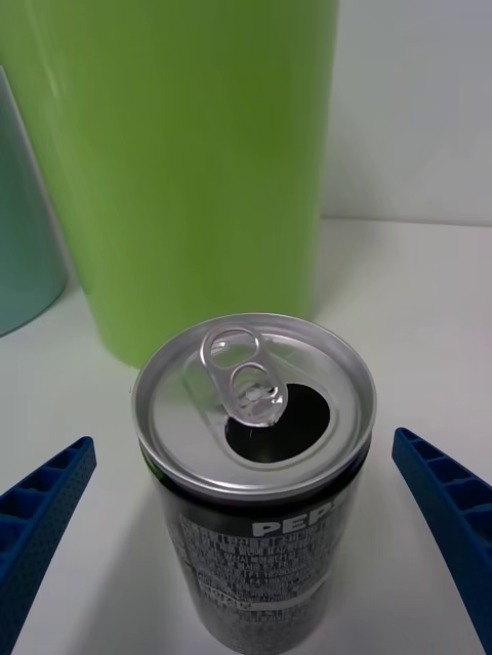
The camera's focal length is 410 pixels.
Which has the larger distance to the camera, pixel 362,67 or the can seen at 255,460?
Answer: pixel 362,67
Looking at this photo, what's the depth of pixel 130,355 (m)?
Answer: 0.233
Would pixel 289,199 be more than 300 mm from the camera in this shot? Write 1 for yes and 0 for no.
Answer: 0
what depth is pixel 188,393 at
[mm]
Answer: 90
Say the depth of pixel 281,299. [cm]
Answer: 22.0
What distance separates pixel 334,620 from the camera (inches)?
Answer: 5.4
